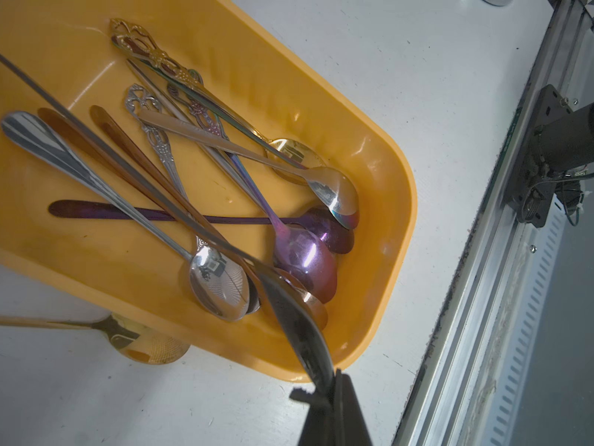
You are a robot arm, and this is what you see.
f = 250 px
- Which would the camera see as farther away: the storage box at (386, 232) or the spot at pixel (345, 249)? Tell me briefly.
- Farther: the spot at pixel (345, 249)
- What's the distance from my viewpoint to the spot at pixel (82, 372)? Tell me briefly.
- Around 170 millimetres.
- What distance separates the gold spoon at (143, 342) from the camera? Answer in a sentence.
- The gold spoon at (143, 342) sits about 173 millimetres away.
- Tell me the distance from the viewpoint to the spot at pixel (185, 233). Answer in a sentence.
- It's roughly 196 millimetres from the lens.
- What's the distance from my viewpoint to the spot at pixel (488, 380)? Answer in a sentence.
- It's 237 millimetres away.
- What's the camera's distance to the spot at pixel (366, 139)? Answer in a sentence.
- Its depth is about 183 millimetres.
